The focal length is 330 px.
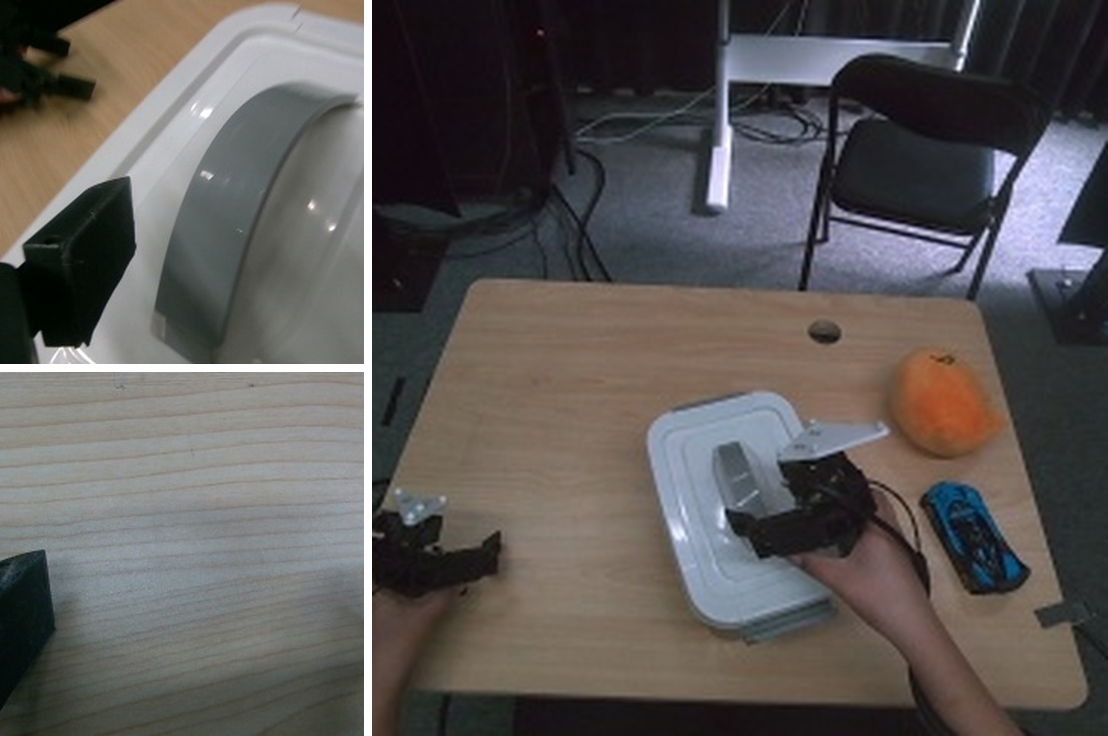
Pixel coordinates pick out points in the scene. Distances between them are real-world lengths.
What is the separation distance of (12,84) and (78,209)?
11.22 inches

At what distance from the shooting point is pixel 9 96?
1.122ft

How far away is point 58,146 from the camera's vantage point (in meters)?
0.35

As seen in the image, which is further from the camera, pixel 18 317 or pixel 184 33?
pixel 184 33

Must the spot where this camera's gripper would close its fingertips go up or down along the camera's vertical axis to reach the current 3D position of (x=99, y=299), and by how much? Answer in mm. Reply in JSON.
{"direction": "down", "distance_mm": 21}

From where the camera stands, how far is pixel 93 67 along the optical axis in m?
0.42

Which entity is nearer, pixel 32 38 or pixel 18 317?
pixel 18 317

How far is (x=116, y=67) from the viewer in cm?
40.8

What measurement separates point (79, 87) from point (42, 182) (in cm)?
10.3

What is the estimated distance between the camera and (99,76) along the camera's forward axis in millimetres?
405

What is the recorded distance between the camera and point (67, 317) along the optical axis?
71 mm

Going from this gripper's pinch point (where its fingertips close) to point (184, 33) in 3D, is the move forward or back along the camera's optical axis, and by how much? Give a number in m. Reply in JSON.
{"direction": "forward", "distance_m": 0.301}

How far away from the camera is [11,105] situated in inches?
15.85

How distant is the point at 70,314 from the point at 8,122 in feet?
1.21

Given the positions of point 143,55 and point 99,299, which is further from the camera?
point 143,55

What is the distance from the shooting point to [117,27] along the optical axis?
44.9cm

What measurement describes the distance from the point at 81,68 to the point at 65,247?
396 millimetres

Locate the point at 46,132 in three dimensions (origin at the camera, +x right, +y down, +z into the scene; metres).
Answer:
(-0.140, -0.052, 0.367)

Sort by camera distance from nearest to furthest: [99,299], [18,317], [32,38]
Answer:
[18,317] < [99,299] < [32,38]

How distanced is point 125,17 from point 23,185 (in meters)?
0.27

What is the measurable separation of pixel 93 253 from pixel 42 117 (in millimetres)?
341

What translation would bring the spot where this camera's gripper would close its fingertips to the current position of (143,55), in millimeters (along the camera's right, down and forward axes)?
(-69, -160, 297)

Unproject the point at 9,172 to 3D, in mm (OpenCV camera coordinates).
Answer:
(-166, -10, 347)

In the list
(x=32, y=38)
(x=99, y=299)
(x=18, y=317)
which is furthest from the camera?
(x=32, y=38)

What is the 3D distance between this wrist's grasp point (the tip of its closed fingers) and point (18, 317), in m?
0.07

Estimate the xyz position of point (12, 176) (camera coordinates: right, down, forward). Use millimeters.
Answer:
(-161, -5, 343)

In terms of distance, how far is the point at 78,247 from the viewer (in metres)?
0.07
